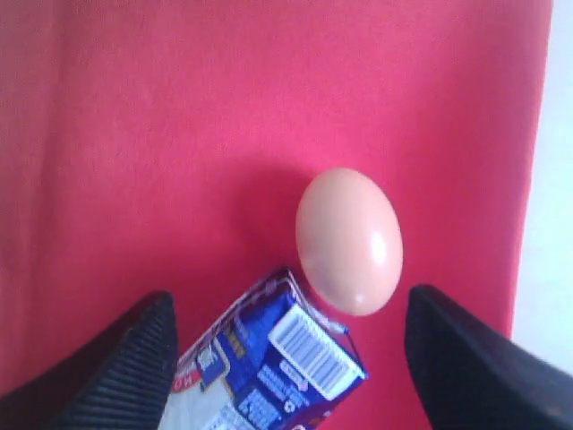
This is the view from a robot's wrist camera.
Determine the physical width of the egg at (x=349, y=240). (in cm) Around 4.0 cm.
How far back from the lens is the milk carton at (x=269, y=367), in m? Around 0.153 m.
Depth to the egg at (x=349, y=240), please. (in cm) Around 15.8 cm.
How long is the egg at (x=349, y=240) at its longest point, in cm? Around 5.8 cm.
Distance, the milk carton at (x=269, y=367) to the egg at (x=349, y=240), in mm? Around 52 mm.
